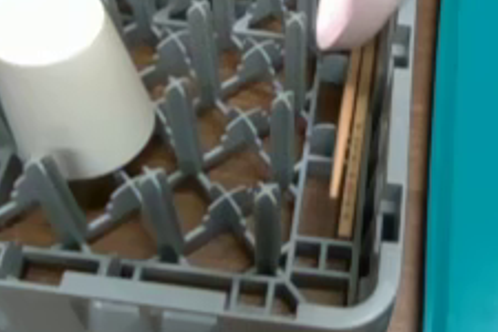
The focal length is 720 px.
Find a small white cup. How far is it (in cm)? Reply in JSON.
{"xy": [74, 96], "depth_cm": 34.1}
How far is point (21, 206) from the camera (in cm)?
39.4
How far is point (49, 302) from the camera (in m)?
0.288
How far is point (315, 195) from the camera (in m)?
0.418
